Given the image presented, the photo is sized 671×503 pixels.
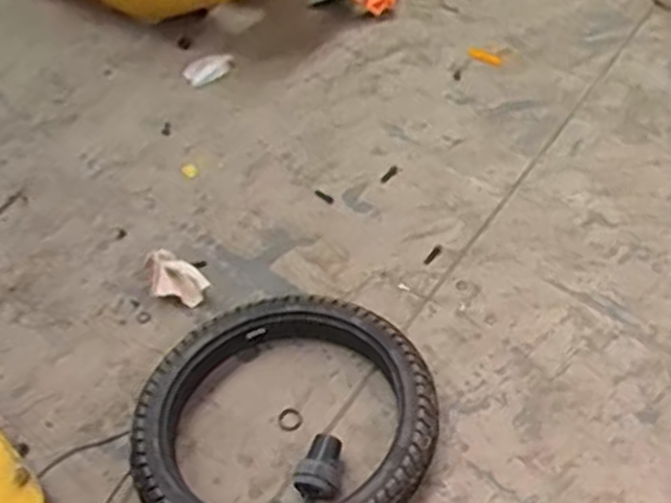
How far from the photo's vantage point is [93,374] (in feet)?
3.337

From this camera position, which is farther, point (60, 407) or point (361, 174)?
point (361, 174)

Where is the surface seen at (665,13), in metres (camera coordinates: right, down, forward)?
(0.641, -0.462, 1.498)

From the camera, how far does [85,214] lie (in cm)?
118.7

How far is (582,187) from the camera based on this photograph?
47.90 inches

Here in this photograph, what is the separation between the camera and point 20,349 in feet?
3.402

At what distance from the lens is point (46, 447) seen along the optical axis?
37.89 inches

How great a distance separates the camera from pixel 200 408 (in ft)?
3.211

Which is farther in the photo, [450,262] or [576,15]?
[576,15]

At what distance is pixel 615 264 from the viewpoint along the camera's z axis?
110.7cm

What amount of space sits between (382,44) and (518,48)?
25.3 centimetres

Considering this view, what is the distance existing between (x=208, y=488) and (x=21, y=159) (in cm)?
61.4

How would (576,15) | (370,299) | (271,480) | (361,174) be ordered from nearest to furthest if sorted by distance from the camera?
1. (271,480)
2. (370,299)
3. (361,174)
4. (576,15)

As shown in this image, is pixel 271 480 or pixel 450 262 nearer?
pixel 271 480

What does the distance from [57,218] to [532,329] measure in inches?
27.52

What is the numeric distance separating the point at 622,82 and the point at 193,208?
30.94 inches

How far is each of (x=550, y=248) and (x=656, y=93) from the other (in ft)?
1.392

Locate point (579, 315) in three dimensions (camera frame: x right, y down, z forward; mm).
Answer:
(341, 90, 1055)

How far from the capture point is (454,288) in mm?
1098

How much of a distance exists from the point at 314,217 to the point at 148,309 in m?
0.283

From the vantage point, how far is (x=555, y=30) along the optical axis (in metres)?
1.489

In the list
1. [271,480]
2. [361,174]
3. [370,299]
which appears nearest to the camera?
[271,480]

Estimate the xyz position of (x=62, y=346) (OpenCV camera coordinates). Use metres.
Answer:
(-0.352, 0.126, 1.038)
